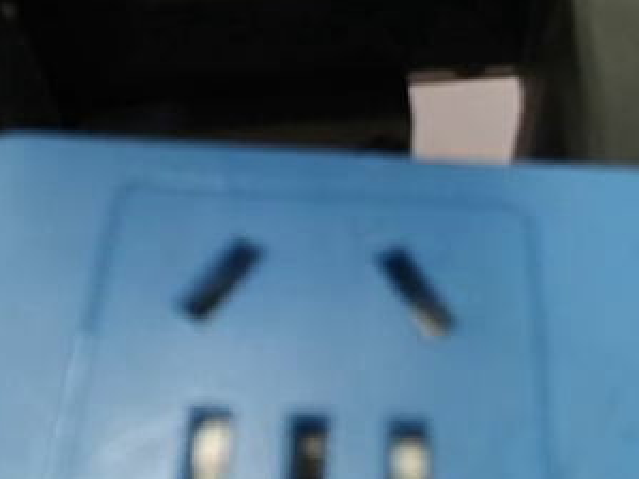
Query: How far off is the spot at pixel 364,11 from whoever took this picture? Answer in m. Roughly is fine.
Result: Its depth is about 0.14 metres.
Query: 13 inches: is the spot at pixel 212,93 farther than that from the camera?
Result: No
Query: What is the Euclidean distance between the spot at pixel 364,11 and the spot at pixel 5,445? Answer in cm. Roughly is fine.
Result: Around 9 centimetres.
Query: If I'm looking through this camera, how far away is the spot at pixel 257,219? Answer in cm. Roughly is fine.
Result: The spot at pixel 257,219 sits about 8 centimetres away.
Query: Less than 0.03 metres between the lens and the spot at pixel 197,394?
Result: No
